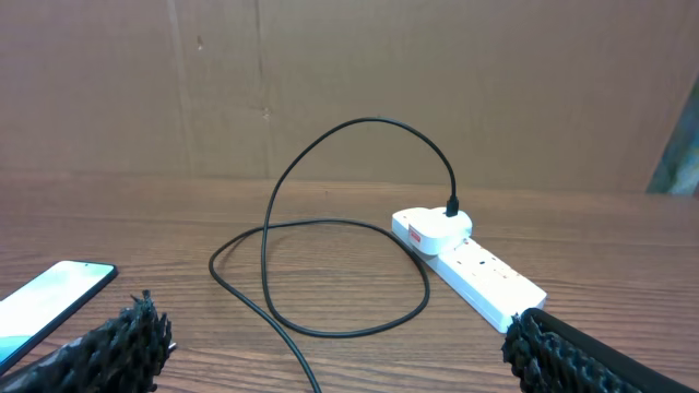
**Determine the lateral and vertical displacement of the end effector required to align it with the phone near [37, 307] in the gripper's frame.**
29.8 centimetres to the left; 16.7 centimetres down

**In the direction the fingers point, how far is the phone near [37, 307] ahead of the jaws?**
Approximately 18.8 centimetres

